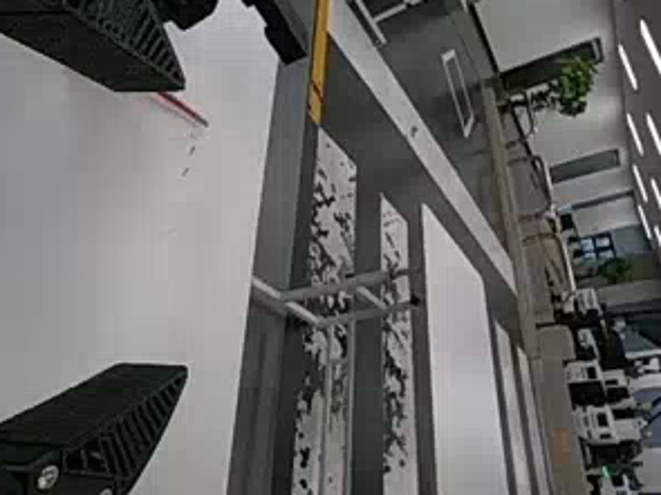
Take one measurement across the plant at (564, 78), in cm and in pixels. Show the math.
Physical size ≈ 86.7 cm
Edge pixels: (554, 109), (571, 58)
Size in the image = √((571 - 554)² + (109 - 58)²) = 54 px
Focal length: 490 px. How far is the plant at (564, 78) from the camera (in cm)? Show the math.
Depth = focal length × physical size / size in the image = 490 × 86.7 / 54 = 786.7 cm
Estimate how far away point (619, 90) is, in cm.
893.8
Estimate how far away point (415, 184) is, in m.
3.818
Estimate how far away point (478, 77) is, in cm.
802.6
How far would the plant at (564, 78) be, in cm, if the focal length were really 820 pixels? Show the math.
Depth = focal length × physical size / size in the image = 820 × 86.7 / 54 = 1316.6 cm
